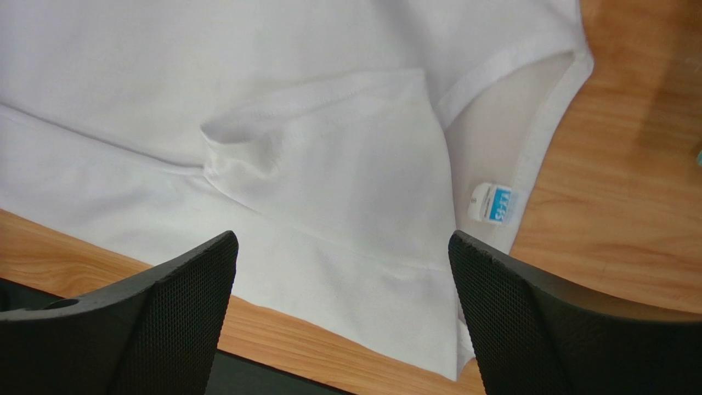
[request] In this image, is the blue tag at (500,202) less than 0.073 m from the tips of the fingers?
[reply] no
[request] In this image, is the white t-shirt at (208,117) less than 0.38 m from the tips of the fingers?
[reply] yes
